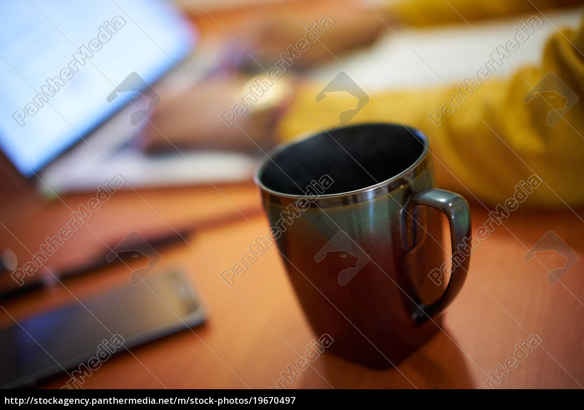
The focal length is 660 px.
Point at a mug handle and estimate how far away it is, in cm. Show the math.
Location: (456, 239)
Opposite edges: (441, 190), (443, 310)
Apparent size = √((443 - 441)² + (310 - 190)²) = 120 px
Actual size ≈ 5.7 cm
Distance from the camera = focal length × actual size / apparent size = 660 × 5.7 / 120 = 31.4 cm
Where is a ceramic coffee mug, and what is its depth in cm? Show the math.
Location: (364, 237)
Opposite edges: (331, 131), (403, 358)
Apparent size = √((403 - 331)² + (358 - 131)²) = 238 px
Actual size ≈ 12.4 cm
Distance from the camera = focal length × actual size / apparent size = 660 × 12.4 / 238 = 34.4 cm
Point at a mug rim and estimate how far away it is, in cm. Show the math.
Location: (355, 192)
Opposite edges: (253, 180), (427, 163)
Apparent size = √((427 - 253)² + (180 - 163)²) = 175 px
Actual size ≈ 8.5 cm
Distance from the camera = focal length × actual size / apparent size = 660 × 8.5 / 175 = 32.1 cm
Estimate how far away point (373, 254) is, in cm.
32.9
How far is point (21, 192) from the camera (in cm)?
48.6
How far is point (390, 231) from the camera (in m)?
0.328
